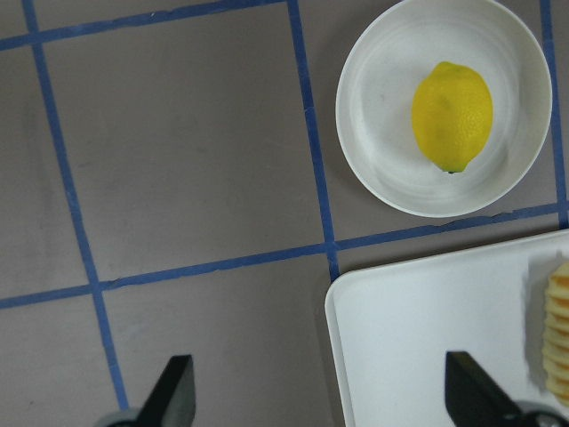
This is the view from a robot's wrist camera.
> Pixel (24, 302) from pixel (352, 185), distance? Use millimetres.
345 millimetres
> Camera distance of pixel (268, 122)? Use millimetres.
391 millimetres
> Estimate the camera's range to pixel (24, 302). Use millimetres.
409 millimetres
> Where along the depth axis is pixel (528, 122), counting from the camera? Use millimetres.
385 millimetres
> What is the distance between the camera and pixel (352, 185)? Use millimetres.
404 millimetres
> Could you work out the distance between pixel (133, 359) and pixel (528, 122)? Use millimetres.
452 millimetres
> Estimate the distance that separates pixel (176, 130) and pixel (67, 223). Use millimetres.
140 millimetres
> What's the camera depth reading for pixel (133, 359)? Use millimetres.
423 millimetres
